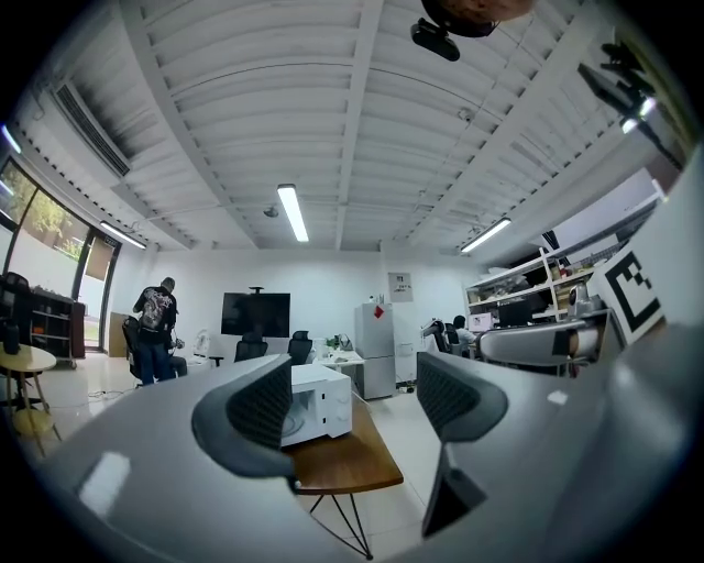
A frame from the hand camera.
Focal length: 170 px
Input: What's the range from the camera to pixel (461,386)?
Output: About 6.4 centimeters.
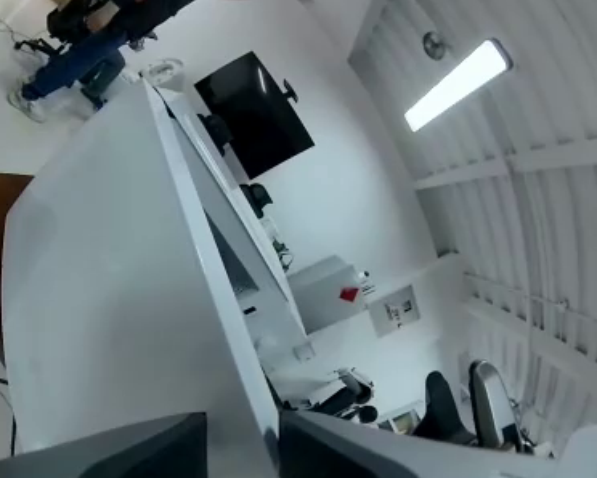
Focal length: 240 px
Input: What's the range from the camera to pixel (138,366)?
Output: About 8.2 centimeters.
